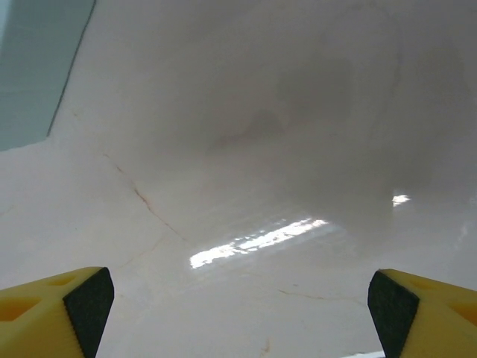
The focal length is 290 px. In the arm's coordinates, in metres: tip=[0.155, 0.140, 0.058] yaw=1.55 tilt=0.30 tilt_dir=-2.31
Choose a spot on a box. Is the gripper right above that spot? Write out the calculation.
Box: at (33, 71)
Where the gripper would land: (263, 226)
Error right in the picture ≈ -0.102 m
Error up in the picture ≈ 0.069 m
Picture right, in the arm's axes = (cos(yaw), sin(yaw)) = (cos(1.55), sin(1.55)) = (0.021, 1.000)
Picture up, in the arm's axes = (-sin(yaw), cos(yaw)) = (-1.000, 0.021)
Move = error right * picture right + error up * picture up = -0.102 * (0.021, 1.000) + 0.069 * (-1.000, 0.021) = (-0.071, -0.101) m
New position = tip + move = (0.155, 0.140) + (-0.071, -0.101) = (0.084, 0.039) m
Distance to move = sqrt((-0.071)^2 + (-0.101)^2) = 0.123 m
Lined up (within 0.02 m)? 0.123 >= 0.02, so no
